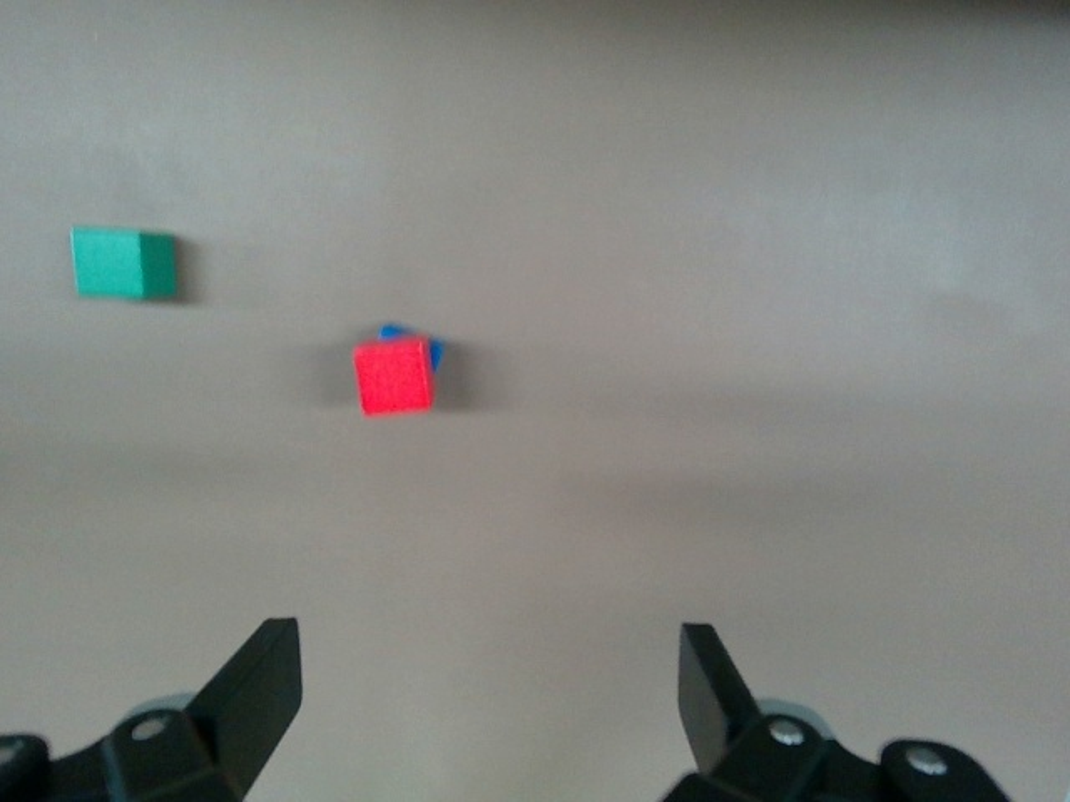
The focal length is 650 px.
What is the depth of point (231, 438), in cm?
55.7
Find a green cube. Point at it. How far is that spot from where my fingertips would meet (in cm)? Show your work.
Where the fingertips would meet: pixel (496, 639), depth ≈ 16.4 cm
Green cube: pixel (121, 263), depth ≈ 47.2 cm
Forward = object depth - fingertip depth = 47.2 - 16.4 = 30.8 cm
Right of the fingertips ≈ -29.7 cm
Down from the fingertips ≈ -16.3 cm
Total distance = √(forward² + right² + down²) = √(30.8² + (-29.7)² + (-16.3)²) = 45.8 cm
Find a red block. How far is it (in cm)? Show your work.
Pixel: (395, 383)
Edge pixels: (357, 380), (432, 372)
Size in pixels = √((432 - 357)² + (380 - 372)²) = 75 px
Real size ≈ 5.4 cm
Depth = focal length × real size / size in pixels = 650 × 5.4 / 75 = 46.8 cm
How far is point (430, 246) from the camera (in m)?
0.534
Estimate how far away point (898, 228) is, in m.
0.556
